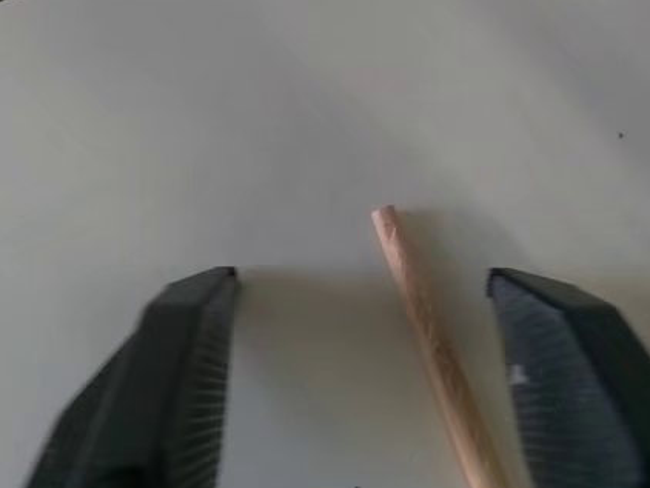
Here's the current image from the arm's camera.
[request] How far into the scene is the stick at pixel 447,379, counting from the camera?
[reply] ~4.0 in
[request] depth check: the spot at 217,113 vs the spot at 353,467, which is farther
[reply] The spot at 217,113
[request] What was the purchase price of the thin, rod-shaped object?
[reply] The price of the object cannot be determined from the photo.
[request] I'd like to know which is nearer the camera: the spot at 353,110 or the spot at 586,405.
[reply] The spot at 586,405
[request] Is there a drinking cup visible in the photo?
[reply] No, there is not.
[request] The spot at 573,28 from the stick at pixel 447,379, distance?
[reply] ~3.1 in
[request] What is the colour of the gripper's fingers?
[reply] Black or dark grey
